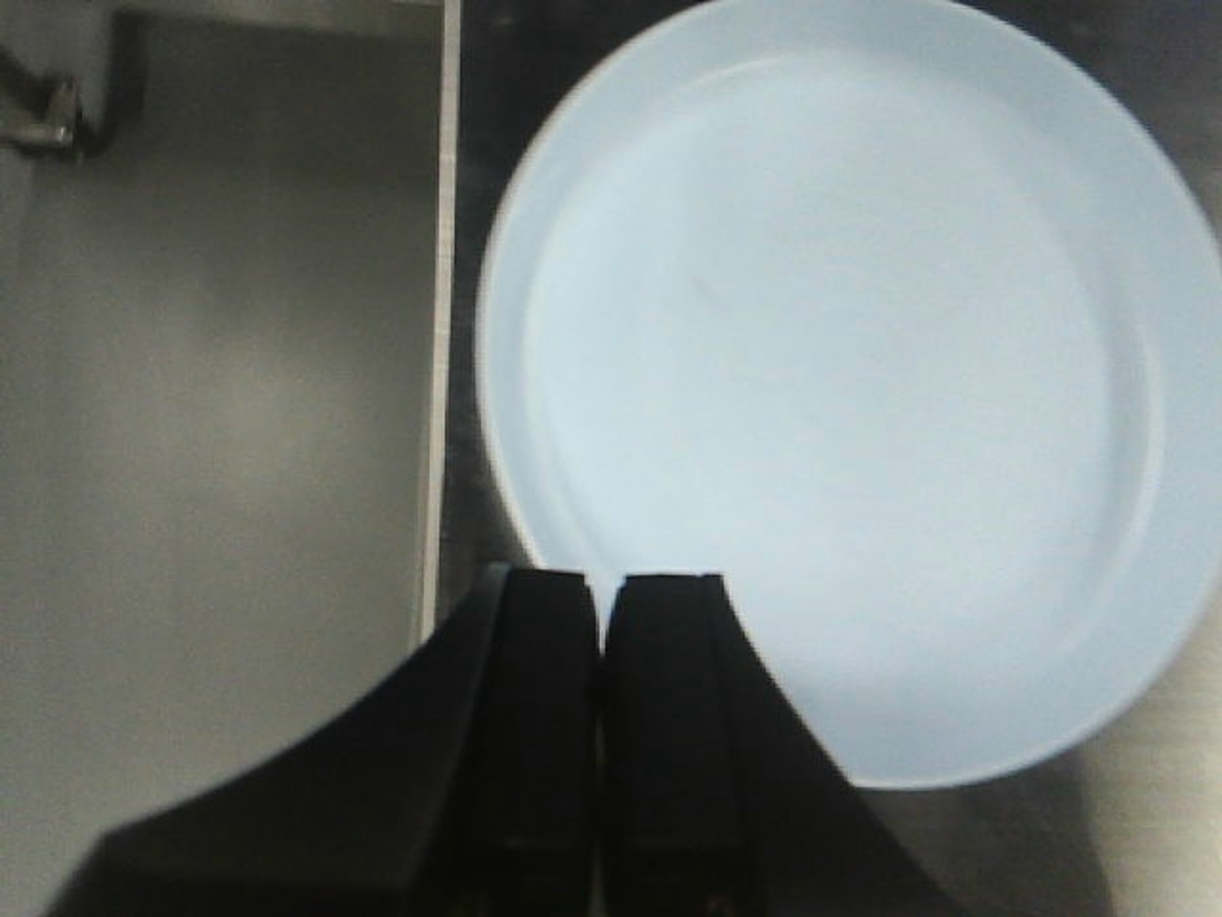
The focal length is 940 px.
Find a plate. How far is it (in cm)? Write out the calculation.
Pixel: (850, 333)
Edges: (541, 132), (1209, 592)
Size in the image = √((1209 - 541)² + (592 - 132)²) = 811 px
Physical size ≈ 18.4 cm
Distance from the camera = focal length · physical size / size in the image = 940 · 18.4 / 811 = 21.3 cm
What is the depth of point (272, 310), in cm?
100.2
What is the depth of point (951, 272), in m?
0.24
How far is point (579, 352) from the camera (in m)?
0.23
